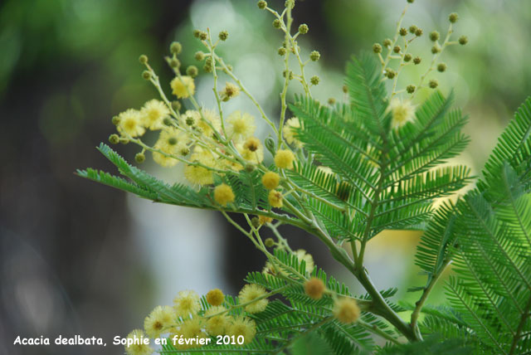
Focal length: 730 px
Say which is nearer to the lens: point x=385, y=160 or the flower cluster at pixel x=409, y=59.
[a] the flower cluster at pixel x=409, y=59 [b] point x=385, y=160
[b]

Looking at this photo, what's the depth of the yellow pompom flower ball at pixel x=158, y=321?
[a] 196 millimetres [b] 378 millimetres
[a]

Depth estimate for point x=214, y=158, please.
[a] 195 millimetres [b] 132 millimetres [c] 90 millimetres
[a]

Where along the depth axis is point x=415, y=217, counting from the camera?
[a] 94 millimetres [b] 405 millimetres [c] 843 millimetres [d] 195 millimetres
[d]

So how far away from us is point x=431, y=177 in this picture?
[a] 95 millimetres [b] 26 millimetres [c] 182 millimetres [d] 50 millimetres
[c]

Any idea how far the yellow pompom flower ball at pixel x=158, y=321 is from the flower cluster at pixel x=409, y=59?
[a] 167 millimetres [b] 63 millimetres [c] 271 millimetres [d] 103 millimetres
[d]

